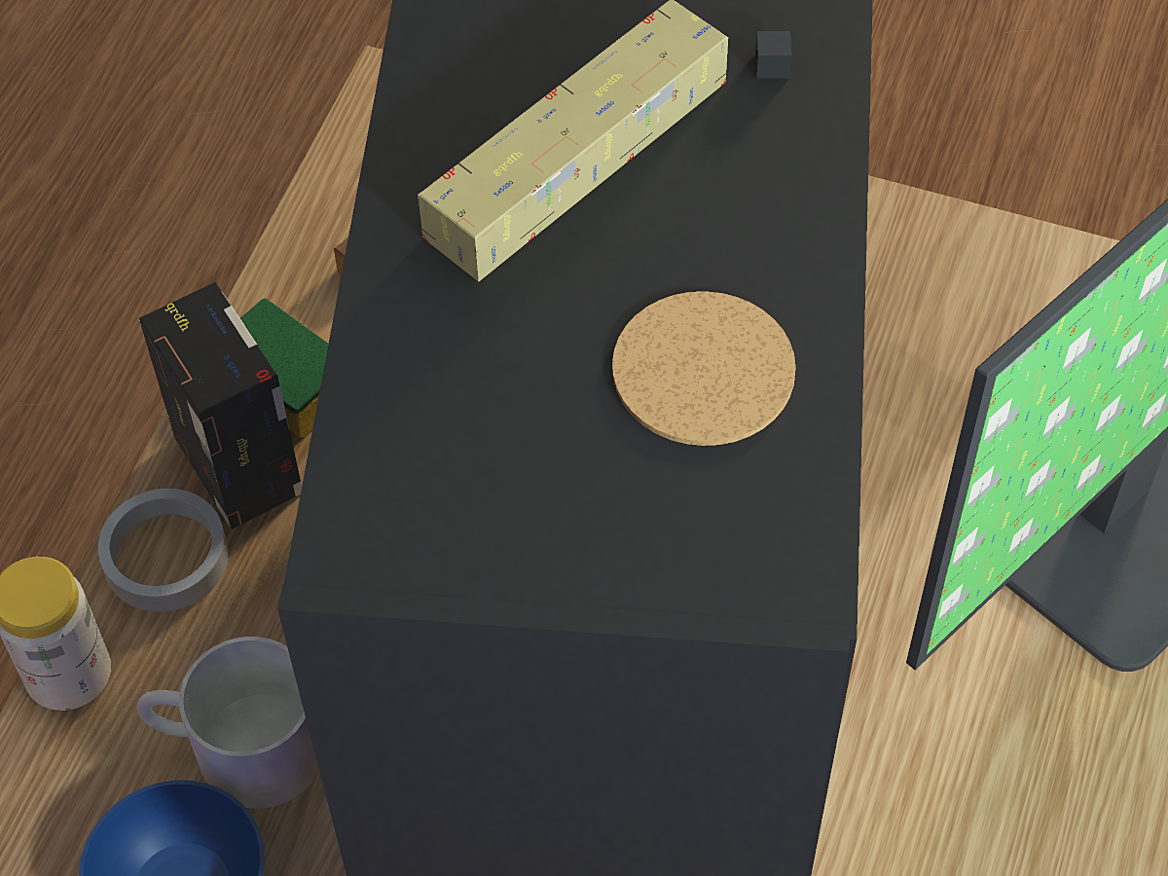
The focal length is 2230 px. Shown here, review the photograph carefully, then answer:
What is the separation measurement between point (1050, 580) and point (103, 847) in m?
0.706

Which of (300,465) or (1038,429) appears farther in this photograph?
(300,465)

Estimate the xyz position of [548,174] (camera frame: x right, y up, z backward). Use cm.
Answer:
(-1.8, 13.7, -116.0)

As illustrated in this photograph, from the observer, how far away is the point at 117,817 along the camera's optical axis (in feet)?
4.999

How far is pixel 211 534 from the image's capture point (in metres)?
1.691

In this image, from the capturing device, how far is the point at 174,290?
114.10 inches

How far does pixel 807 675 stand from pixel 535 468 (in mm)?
168

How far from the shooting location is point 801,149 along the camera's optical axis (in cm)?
121.7

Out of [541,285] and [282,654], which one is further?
[282,654]

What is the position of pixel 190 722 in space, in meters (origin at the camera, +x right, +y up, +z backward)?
(-0.272, -0.197, -1.542)

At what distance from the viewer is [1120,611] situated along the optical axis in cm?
163.5

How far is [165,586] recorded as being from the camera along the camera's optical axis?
163.9 cm

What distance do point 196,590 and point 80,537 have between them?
3.595ft

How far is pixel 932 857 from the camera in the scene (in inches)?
60.74

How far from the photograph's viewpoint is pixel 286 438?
1643 mm

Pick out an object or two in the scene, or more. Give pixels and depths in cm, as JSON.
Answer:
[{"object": "mug", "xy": [242, 717], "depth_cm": 160.2}]

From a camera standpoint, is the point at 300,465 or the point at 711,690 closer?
the point at 711,690

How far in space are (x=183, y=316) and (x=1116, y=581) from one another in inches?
27.94
